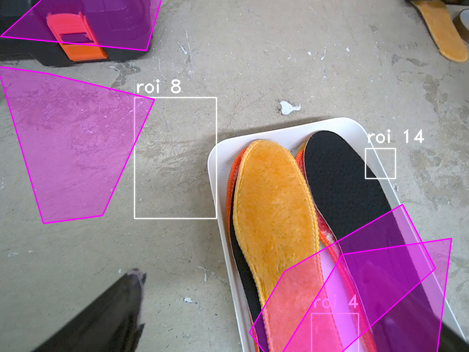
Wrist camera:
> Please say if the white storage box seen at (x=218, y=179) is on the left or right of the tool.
left
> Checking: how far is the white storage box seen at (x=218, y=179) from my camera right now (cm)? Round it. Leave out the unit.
25
